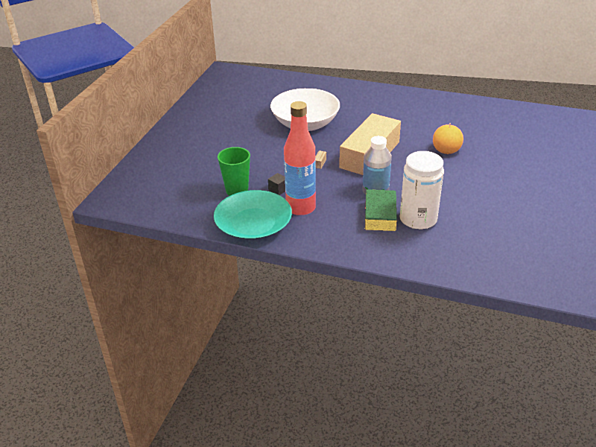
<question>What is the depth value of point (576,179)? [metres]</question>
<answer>1.46 m</answer>
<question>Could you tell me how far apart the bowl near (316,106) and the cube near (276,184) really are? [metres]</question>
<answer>0.35 m</answer>
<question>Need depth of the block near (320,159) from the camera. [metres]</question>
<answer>1.51 m</answer>
